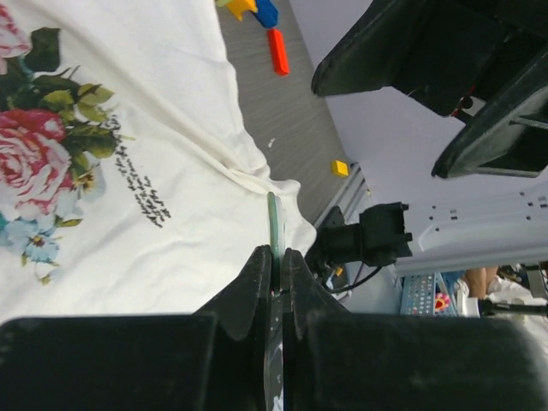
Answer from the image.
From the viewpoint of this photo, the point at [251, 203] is 48.4 centimetres away.
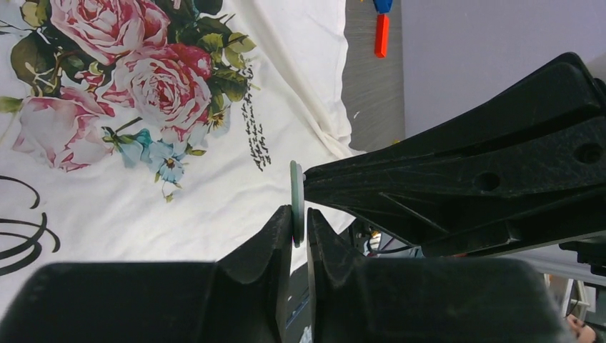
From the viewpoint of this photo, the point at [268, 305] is 6.3 centimetres away.
